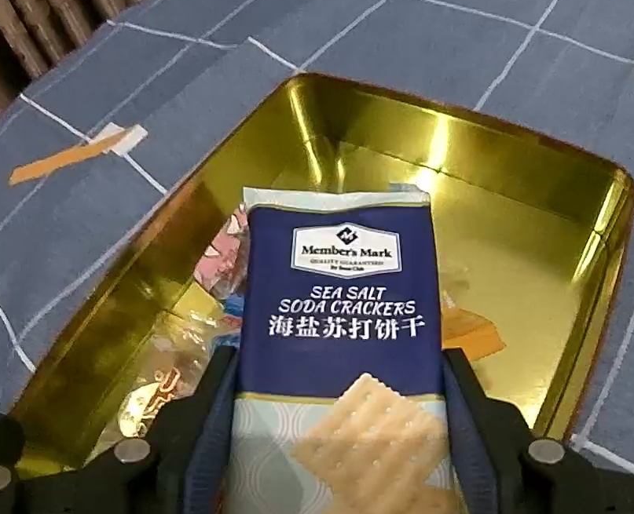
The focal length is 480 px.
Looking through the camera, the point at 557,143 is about 7.0 in away.
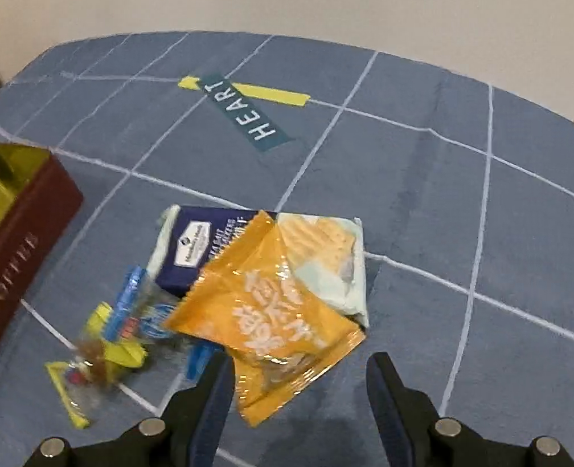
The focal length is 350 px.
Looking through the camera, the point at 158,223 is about 8.5 in away.
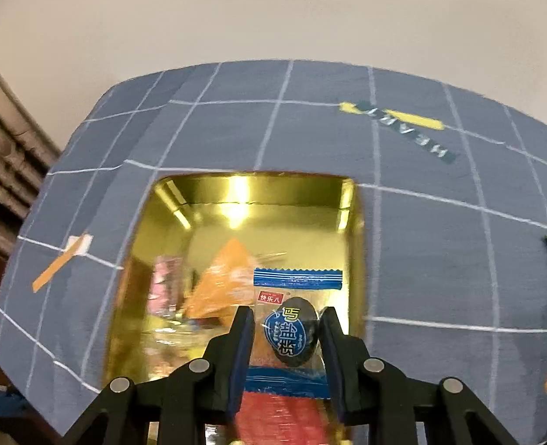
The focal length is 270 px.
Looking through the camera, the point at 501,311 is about 6.7 in away.
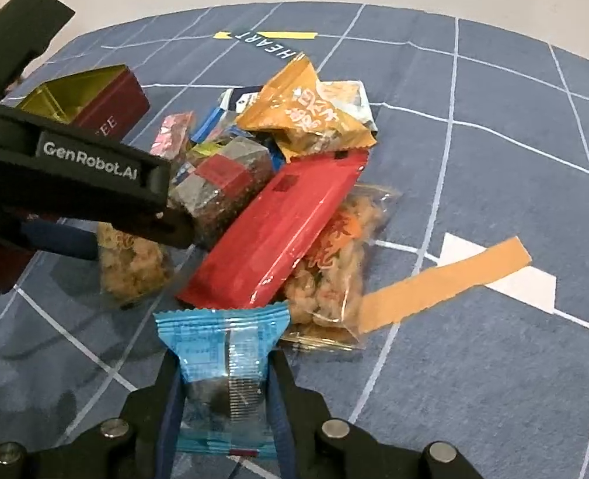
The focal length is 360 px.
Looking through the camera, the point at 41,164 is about 3.1 in away.
